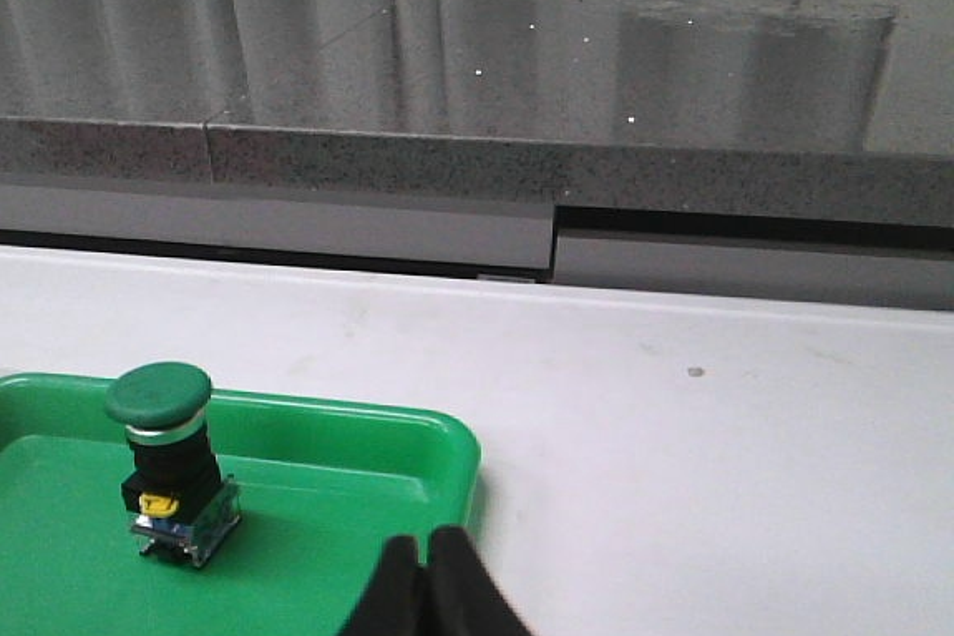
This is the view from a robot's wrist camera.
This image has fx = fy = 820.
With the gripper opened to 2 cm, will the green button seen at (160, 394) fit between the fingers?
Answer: No.
